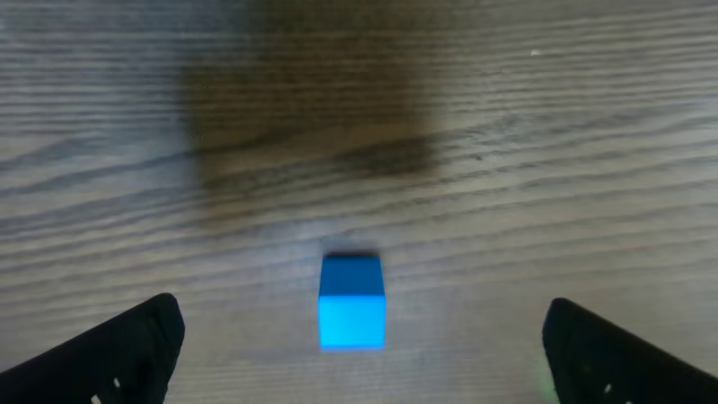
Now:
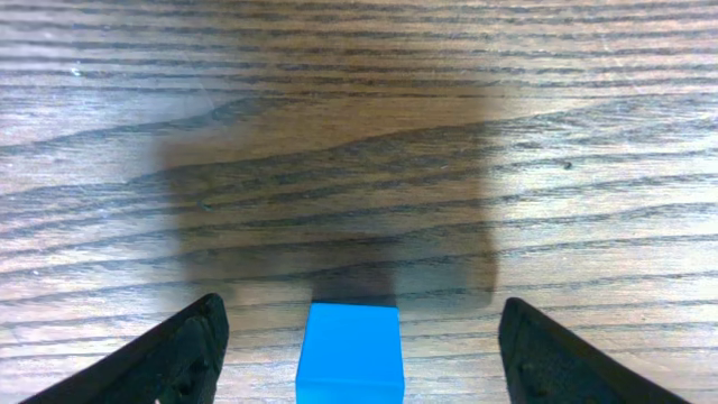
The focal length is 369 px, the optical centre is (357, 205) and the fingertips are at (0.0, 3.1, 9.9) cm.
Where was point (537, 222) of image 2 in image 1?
[464, 195]
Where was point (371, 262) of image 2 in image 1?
[361, 226]
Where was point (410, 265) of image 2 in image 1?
[386, 227]
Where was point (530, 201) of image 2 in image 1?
[458, 181]
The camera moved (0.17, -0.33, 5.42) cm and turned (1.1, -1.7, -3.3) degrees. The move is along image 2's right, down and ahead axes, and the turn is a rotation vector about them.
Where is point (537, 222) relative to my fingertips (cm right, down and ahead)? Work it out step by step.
In image 1: (464, 195)
Lens distortion: small
With the camera's turn undone = (464, 195) rotated by (-1.1, 1.7, 3.3) degrees = (476, 209)
Parallax in x = 476 - 537 = -61 px
Pixels from centre = 476 - 357 = 119 px
Depth = (focal length · move right - pixels from centre · move ahead) / parallax = (369 · 0.17 - 119 · 5.42) / (-61) = (62.73 - 644.98) / (-61) = -582.25 / (-61) = 9.5 cm
Right of the camera = (x - centre x) · depth / focal length = (537 - 357) · 9.5 / 369 = 4.6 cm
Down from the camera = (y - centre y) · depth / focal length = (222 - 205) · 9.5 / 369 = 0.4 cm
Offset = (right, down, depth) - fingertips = (4.6, 0.4, 9.5) - (0.0, 3.1, 9.9) = (4.6, -2.7, -0.4) cm
Is that point where the fingertips would close? no
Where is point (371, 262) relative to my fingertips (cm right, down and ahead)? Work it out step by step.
In image 1: (361, 226)
Lens distortion: small
With the camera's turn undone = (361, 226) rotated by (-1.1, 1.7, 3.3) degrees = (371, 234)
Parallax in y = 234 - 262 = -28 px
Pixels from centre = 234 - 205 = 29 px
Depth = (focal length · move down - pixels from centre · move ahead) / parallax = (369 · (-0.33) - 29 · 5.42) / (-28) = (-121.77 - 157.18) / (-28) = -278.95 / (-28) = 10.0 cm
Right of the camera = (x - centre x) · depth / focal length = (371 - 357) · 10.0 / 369 = 0.4 cm
Down from the camera = (y - centre y) · depth / focal length = (262 - 205) · 10.0 / 369 = 1.5 cm
Offset = (right, down, depth) - fingertips = (0.4, 1.5, 10.0) - (0.0, 3.1, 9.9) = (0.4, -1.6, 0.1) cm
Is that point where the fingertips would close? maybe
